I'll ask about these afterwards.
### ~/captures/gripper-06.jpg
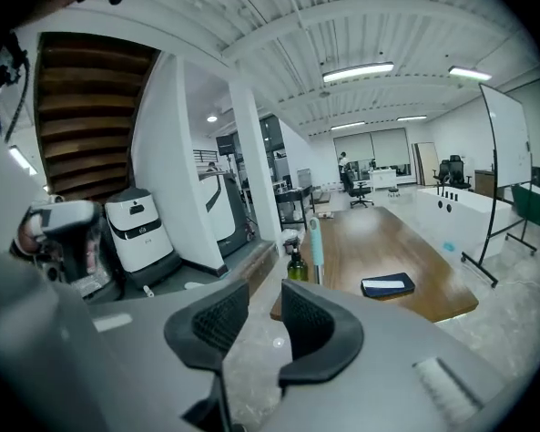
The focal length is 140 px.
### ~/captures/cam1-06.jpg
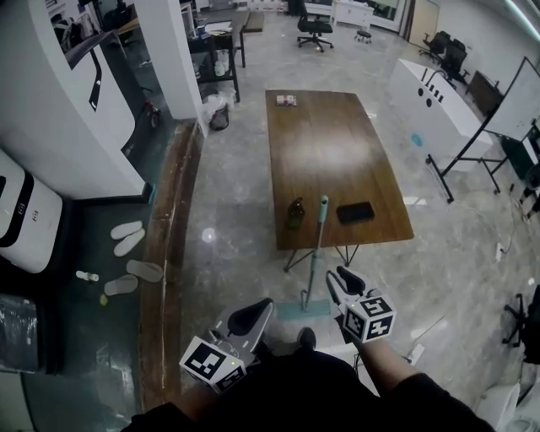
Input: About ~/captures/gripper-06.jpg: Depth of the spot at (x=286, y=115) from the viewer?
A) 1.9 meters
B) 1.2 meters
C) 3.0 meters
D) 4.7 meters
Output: C)
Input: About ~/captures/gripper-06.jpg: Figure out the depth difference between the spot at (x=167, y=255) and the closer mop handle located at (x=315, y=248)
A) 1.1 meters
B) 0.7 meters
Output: A)
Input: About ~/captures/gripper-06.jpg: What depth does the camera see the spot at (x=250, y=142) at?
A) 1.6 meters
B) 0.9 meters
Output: A)
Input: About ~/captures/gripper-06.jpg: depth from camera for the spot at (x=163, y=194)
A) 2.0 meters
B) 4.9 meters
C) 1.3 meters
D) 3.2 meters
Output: C)
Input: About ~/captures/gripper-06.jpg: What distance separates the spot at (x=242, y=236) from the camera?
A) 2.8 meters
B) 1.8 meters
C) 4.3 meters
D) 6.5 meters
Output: B)
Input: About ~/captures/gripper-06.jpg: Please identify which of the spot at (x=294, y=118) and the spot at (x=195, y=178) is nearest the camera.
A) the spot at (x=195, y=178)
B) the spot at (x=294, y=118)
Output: A)
